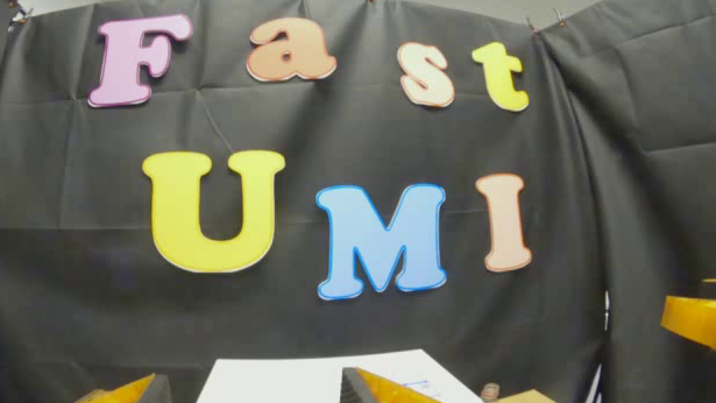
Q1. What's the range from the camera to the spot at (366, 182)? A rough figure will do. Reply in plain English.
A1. The spot at (366, 182) appears at a camera distance of 0.98 meters.

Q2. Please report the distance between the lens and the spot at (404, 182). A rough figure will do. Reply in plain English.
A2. From the look of it, the spot at (404, 182) is 1.02 meters from the camera.

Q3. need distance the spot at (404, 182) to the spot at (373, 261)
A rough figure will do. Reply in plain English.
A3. The distance of the spot at (404, 182) from the spot at (373, 261) is about 0.26 meters.

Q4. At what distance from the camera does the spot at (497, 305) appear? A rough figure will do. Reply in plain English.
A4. Looking through the camera, the spot at (497, 305) is about 1.01 meters away.

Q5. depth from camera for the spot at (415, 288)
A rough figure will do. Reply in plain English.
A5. The camera is separated from the spot at (415, 288) by 0.96 meters.

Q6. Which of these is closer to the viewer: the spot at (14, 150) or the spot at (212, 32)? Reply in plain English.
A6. Between the spot at (14, 150) and the spot at (212, 32), the one that comes first in depth is the spot at (14, 150).

